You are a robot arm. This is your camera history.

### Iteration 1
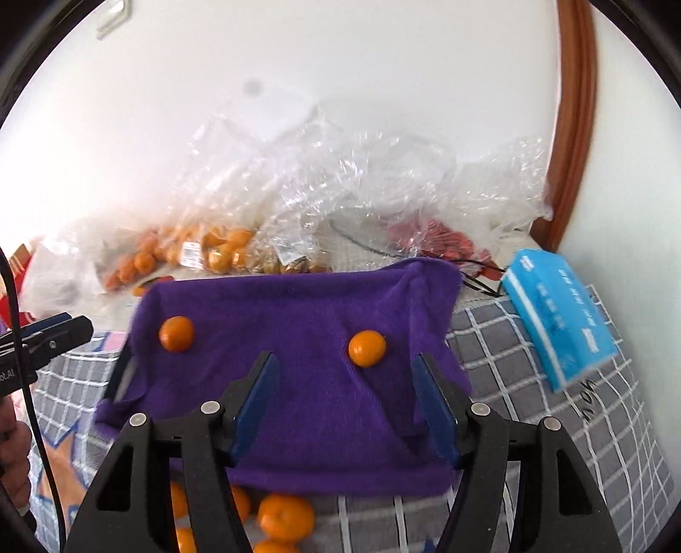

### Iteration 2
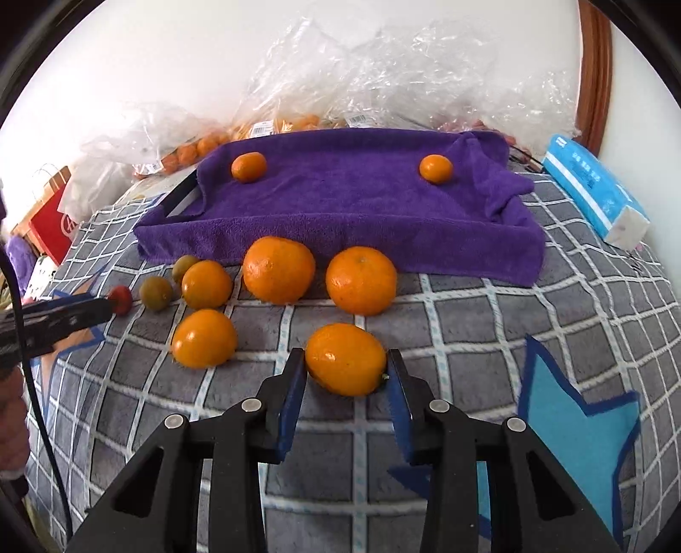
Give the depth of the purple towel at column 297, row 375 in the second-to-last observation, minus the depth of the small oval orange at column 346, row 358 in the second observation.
12.7 centimetres.

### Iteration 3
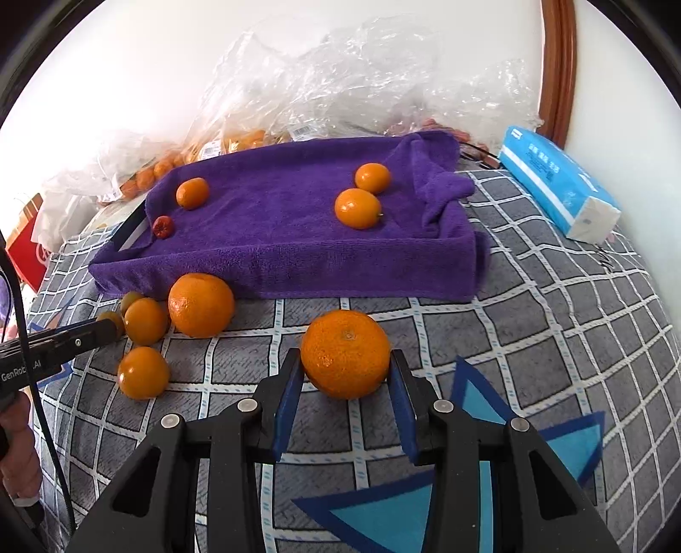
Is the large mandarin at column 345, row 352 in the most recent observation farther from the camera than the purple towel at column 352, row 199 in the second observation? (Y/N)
N.
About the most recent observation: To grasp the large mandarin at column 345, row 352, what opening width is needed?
3.7 centimetres.
